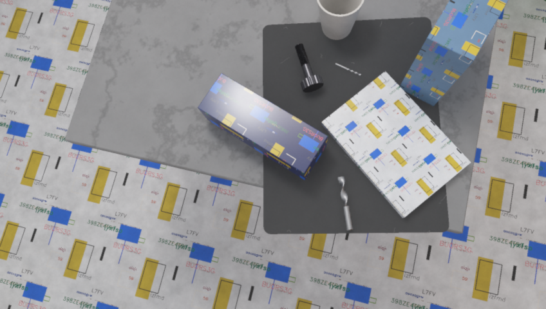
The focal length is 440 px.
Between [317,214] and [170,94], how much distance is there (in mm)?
346

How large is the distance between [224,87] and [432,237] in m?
1.19

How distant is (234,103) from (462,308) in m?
1.29

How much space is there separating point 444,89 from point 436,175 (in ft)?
0.47

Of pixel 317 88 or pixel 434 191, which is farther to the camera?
pixel 317 88

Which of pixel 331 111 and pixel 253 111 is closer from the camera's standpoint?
pixel 253 111

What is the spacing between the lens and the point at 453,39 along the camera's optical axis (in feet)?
1.91

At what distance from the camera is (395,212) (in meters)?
0.73

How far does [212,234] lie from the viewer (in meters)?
1.69

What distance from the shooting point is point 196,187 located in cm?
172.9

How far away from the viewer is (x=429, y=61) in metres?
0.64

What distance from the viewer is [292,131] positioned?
69.7 centimetres

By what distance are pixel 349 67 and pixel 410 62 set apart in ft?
0.35

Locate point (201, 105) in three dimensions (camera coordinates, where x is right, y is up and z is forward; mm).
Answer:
(-118, 81, 719)

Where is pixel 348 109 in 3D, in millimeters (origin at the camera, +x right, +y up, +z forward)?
(130, 78, 756)

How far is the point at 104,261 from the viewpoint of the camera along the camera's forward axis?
1.70m

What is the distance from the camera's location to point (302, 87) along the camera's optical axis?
2.498ft

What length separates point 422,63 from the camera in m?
0.65

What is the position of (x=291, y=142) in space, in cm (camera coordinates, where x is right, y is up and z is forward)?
(3.0, 1.9, 69.4)

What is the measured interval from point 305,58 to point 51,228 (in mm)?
1433

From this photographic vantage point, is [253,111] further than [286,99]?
No
